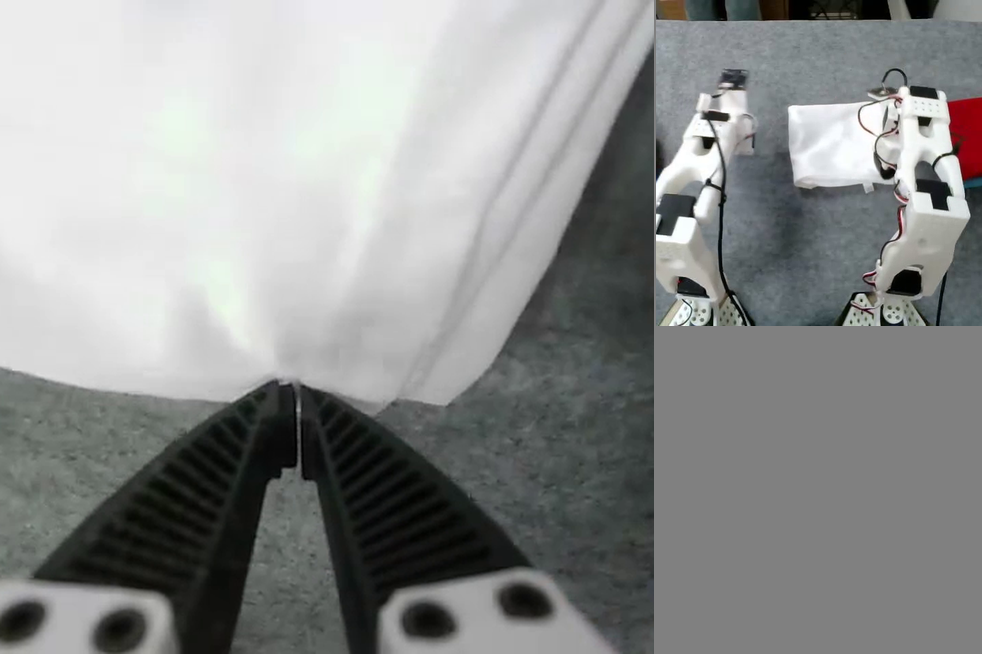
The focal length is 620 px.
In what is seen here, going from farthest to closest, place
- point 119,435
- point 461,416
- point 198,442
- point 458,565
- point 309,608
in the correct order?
1. point 309,608
2. point 119,435
3. point 461,416
4. point 198,442
5. point 458,565

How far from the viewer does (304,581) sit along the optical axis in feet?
0.665

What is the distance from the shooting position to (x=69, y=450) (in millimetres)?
177

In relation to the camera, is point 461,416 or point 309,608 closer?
point 461,416

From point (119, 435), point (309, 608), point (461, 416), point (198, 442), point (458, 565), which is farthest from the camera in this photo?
point (309, 608)

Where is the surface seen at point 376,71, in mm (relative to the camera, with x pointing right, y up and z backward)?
(8, 40, -96)

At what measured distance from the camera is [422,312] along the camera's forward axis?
0.389 feet

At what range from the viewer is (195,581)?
8.2 cm

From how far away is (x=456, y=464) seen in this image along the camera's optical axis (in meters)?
0.154

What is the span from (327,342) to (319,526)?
7.7 cm

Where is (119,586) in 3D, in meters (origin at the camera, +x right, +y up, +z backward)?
(-0.027, -0.033, -0.081)

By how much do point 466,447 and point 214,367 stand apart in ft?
0.207

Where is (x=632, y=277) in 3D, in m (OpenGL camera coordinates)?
(0.056, 0.009, -0.114)

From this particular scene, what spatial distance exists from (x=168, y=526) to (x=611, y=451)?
4.03 inches

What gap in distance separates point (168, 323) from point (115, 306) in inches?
0.47

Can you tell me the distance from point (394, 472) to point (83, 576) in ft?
0.162

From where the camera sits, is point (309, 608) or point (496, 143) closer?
point (496, 143)

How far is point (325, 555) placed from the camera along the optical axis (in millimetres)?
190

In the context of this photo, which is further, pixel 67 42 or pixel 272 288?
pixel 272 288

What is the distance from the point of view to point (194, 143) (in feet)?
0.359

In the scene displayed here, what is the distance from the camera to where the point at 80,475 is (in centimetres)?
18.4

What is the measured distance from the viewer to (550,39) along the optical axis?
0.291 ft
